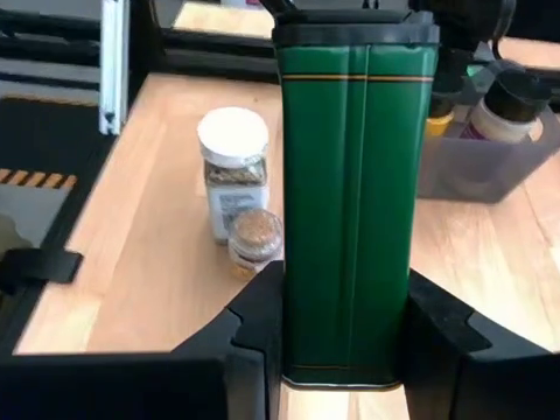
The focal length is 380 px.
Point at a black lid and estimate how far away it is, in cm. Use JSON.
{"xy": [517, 97], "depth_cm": 29.2}
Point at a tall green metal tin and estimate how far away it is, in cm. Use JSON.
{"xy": [356, 54], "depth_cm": 6.6}
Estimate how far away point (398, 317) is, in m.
0.082
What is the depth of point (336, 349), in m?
0.083
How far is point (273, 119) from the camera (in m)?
0.420
